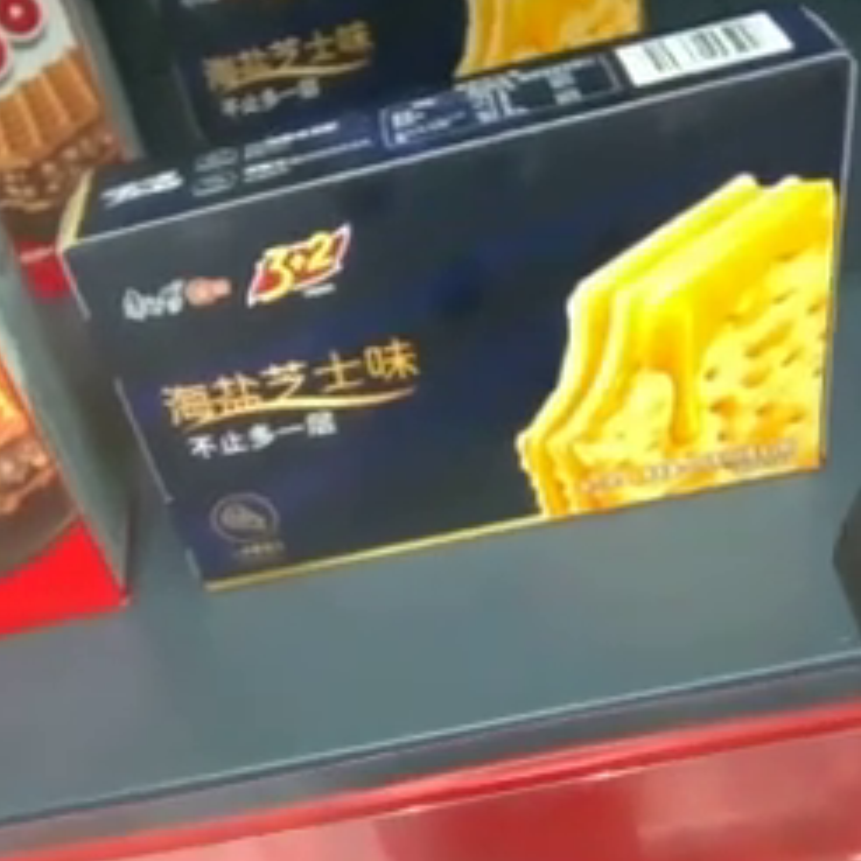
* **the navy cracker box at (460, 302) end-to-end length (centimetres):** 16.0
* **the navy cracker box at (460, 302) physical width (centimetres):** 10.5
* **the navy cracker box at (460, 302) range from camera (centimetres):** 24.9
